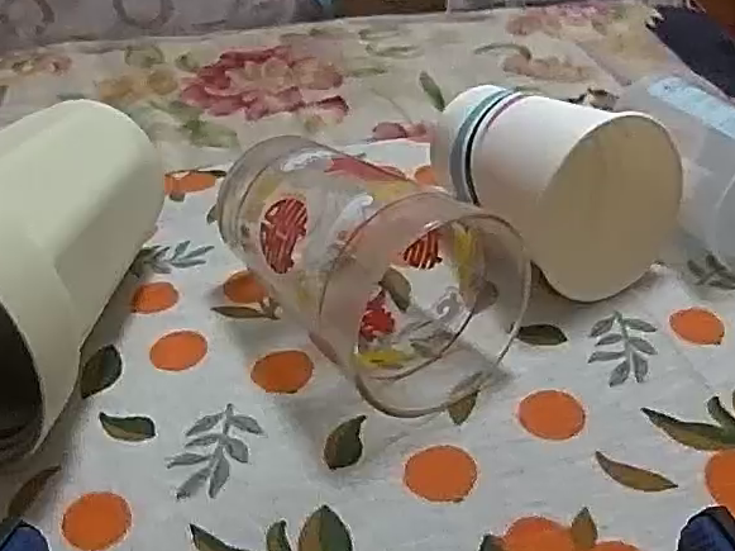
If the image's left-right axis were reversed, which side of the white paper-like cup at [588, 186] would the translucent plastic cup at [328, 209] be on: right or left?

Right.

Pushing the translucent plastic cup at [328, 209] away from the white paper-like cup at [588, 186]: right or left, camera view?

Left.

